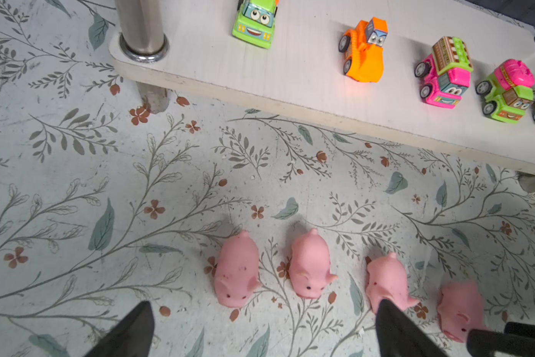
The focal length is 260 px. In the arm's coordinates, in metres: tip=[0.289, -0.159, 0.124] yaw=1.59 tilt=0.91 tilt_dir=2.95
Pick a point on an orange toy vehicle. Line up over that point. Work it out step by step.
Orange toy vehicle: at (362, 40)
Going straight down, the gripper lands at: (224, 305)
Error right in the picture ≈ 0.088 m
Error up in the picture ≈ 0.178 m
Picture right, in the arm's axes = (cos(yaw), sin(yaw)) = (cos(1.59), sin(1.59)) = (-0.019, 1.000)
Picture up, in the arm's axes = (-sin(yaw), cos(yaw)) = (-1.000, -0.019)
Move = error right × picture right + error up × picture up = 0.088 × (-0.019, 1.000) + 0.178 × (-1.000, -0.019) = (-0.180, 0.085) m
New position = tip + move = (0.289, -0.159) + (-0.180, 0.085) = (0.109, -0.074) m
Distance to move = √((-0.180)² + 0.085²) = 0.199 m
Lined up before moving (within 0.02 m)? 0.199 ≥ 0.02, so no
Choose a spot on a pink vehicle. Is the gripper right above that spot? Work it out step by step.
Pink vehicle: at (444, 71)
Going straight down, the gripper lands at: (224, 305)
Error right in the picture ≈ 0.165 m
Error up in the picture ≈ 0.168 m
Picture right, in the arm's axes = (cos(yaw), sin(yaw)) = (cos(1.59), sin(1.59)) = (-0.019, 1.000)
Picture up, in the arm's axes = (-sin(yaw), cos(yaw)) = (-1.000, -0.019)
Move = error right × picture right + error up × picture up = 0.165 × (-0.019, 1.000) + 0.168 × (-1.000, -0.019) = (-0.171, 0.162) m
New position = tip + move = (0.289, -0.159) + (-0.171, 0.162) = (0.118, 0.003) m
Distance to move = √((-0.171)² + 0.162²) = 0.236 m
Lined up (within 0.02 m)? 0.236 ≥ 0.02, so no
